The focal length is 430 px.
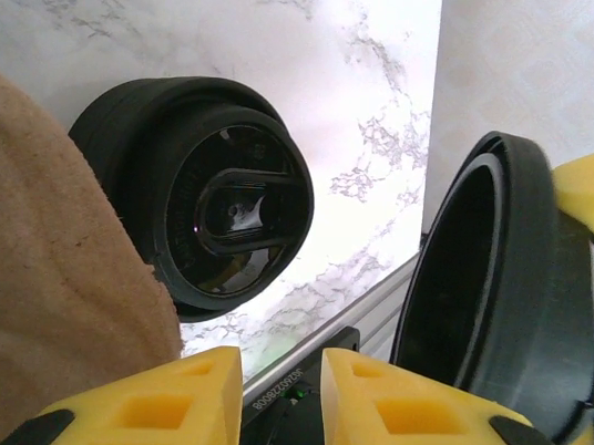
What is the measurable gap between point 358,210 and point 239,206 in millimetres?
195

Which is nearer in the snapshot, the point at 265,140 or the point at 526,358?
the point at 526,358

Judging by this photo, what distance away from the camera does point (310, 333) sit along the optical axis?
1.004 ft

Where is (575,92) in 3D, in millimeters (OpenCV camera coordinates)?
(253, -118, 403)

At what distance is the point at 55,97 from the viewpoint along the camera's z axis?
0.455 feet

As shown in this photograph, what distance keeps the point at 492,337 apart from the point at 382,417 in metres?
0.027

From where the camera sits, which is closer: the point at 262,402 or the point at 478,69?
the point at 262,402

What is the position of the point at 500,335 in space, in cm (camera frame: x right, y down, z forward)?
(3.7, 2.1, 8.0)

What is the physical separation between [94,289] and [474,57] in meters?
0.459

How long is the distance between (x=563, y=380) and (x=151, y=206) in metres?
0.107

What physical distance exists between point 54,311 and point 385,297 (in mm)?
360

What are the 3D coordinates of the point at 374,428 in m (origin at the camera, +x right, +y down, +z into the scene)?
(0.011, 0.029, 0.060)

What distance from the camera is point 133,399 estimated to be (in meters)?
0.067

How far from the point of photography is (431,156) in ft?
1.574

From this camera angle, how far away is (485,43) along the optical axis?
0.434 metres

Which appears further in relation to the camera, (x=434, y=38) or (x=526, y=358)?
(x=434, y=38)

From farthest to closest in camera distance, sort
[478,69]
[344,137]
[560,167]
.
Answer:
[478,69], [344,137], [560,167]

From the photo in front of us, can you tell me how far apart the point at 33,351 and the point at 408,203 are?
36.6 cm

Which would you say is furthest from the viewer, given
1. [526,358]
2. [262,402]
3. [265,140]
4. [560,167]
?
[262,402]

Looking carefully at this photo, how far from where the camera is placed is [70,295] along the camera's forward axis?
2.86 inches

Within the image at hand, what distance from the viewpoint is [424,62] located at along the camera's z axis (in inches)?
15.26

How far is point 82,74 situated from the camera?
5.70 inches

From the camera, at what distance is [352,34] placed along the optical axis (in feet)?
0.926
